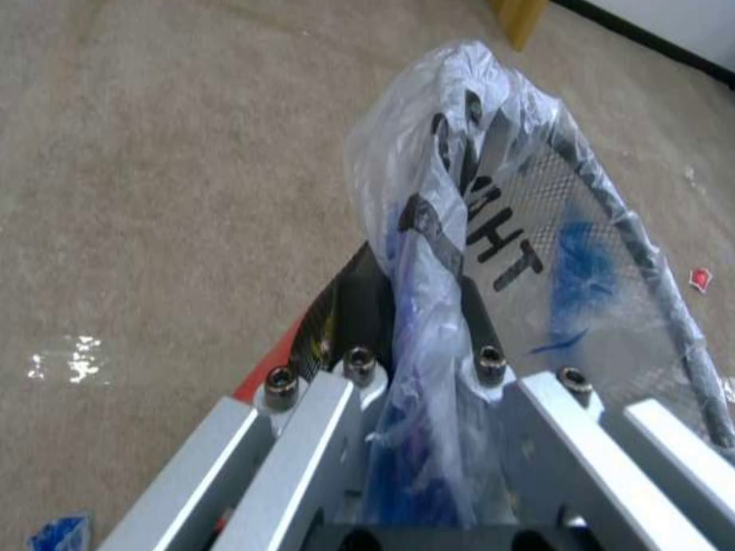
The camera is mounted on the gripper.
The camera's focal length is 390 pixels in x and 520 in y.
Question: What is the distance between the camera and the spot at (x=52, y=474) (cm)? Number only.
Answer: 36.1

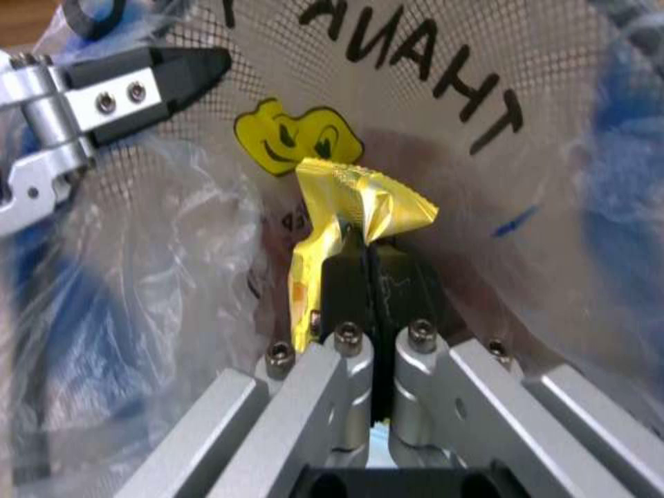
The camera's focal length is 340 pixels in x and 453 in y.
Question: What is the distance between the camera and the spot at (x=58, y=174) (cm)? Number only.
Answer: 10.3

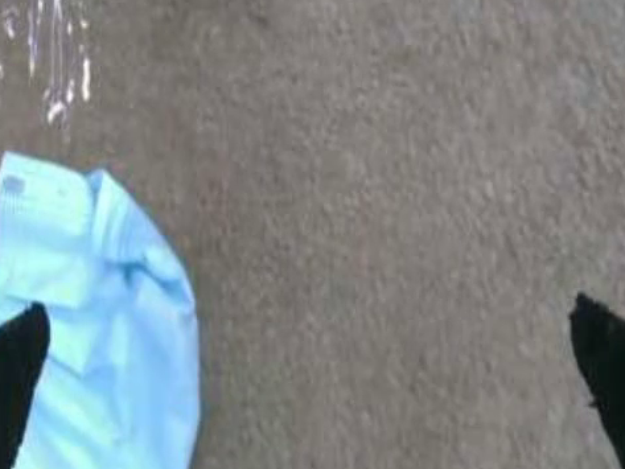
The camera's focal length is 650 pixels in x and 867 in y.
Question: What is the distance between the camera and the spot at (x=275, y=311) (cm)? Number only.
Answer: 23.3

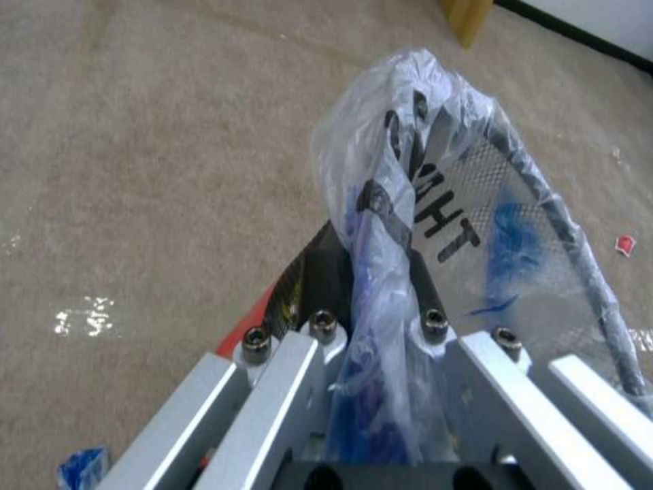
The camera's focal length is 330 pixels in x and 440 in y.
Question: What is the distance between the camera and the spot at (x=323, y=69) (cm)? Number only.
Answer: 85.7

